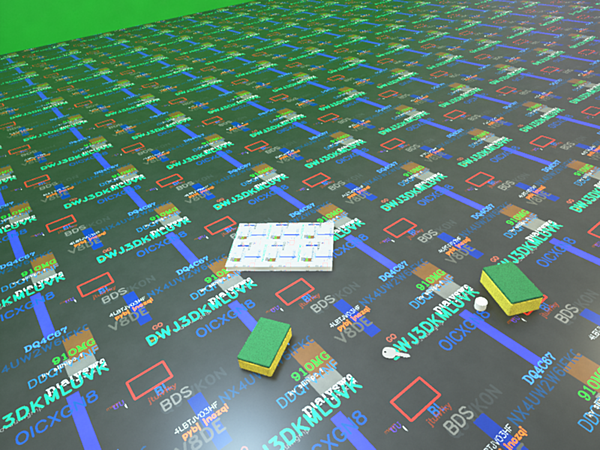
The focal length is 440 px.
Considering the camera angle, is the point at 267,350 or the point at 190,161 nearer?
the point at 267,350

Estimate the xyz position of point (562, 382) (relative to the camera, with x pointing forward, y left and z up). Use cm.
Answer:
(65.6, -39.5, -23.7)

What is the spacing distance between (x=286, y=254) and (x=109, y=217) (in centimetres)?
51.2

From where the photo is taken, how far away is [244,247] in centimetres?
96.1

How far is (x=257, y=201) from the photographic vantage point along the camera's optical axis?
1.130 m

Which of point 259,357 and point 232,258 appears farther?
point 232,258

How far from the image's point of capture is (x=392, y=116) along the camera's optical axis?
4.904 ft

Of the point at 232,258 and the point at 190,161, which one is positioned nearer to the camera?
the point at 232,258

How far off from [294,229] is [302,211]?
3.61 inches

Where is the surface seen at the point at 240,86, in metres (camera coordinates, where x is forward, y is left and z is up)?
(1.880, 0.257, 0.598)

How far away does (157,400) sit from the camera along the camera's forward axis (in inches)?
27.04

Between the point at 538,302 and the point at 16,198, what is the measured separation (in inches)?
52.67

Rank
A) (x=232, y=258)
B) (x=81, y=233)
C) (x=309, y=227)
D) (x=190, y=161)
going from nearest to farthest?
(x=232, y=258), (x=309, y=227), (x=81, y=233), (x=190, y=161)

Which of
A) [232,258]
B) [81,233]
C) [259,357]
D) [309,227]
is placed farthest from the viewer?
[81,233]

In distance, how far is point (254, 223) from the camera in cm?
102.9

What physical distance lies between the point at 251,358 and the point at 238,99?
50.69 inches

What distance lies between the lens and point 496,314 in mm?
769

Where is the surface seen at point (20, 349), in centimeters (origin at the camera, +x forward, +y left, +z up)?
(79.4, 50.9, -22.6)

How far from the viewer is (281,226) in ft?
3.314

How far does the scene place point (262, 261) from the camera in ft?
3.008

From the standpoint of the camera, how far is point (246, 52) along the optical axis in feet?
7.641

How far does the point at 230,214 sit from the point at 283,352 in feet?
1.492

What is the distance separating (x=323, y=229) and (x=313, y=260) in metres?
0.110
